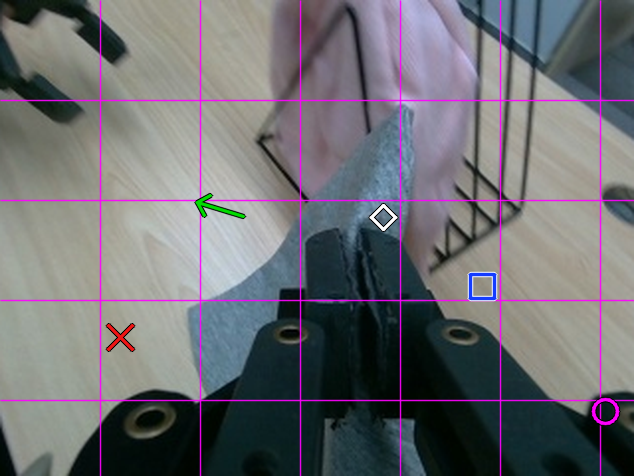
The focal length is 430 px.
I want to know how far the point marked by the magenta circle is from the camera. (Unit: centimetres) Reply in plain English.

The point marked by the magenta circle sits about 5.4cm away.

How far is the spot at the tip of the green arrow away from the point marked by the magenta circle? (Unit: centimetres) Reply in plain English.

They're about 33.7cm apart.

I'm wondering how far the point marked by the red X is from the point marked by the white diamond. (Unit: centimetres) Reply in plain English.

Close to 24.0cm.

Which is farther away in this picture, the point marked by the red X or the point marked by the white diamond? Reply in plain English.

The point marked by the red X, I'd say.

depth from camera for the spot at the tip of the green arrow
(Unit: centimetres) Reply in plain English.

I'd say 35.8cm.

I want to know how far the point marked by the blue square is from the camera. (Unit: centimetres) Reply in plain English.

Around 34.0cm.

